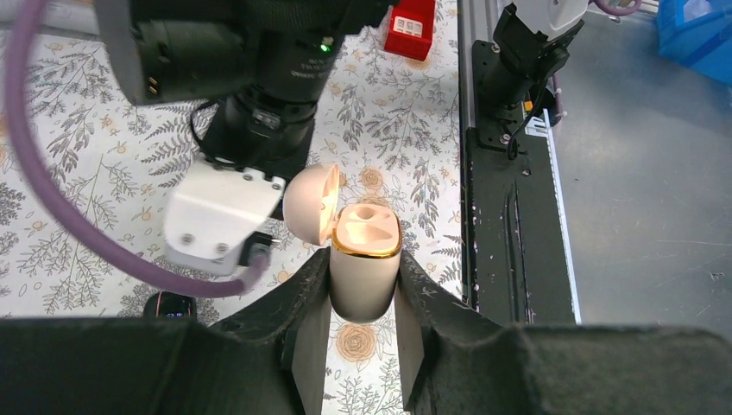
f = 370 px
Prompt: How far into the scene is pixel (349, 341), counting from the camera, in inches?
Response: The camera is 14.7 inches from pixel (349, 341).

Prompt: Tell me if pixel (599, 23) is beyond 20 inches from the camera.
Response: Yes.

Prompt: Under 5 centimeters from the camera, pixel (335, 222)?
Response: No.

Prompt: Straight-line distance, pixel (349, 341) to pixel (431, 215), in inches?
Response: Roughly 6.9 inches.

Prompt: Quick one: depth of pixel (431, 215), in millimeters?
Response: Approximately 448 millimeters.

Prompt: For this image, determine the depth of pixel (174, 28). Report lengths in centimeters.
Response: That's 15.5 centimeters.

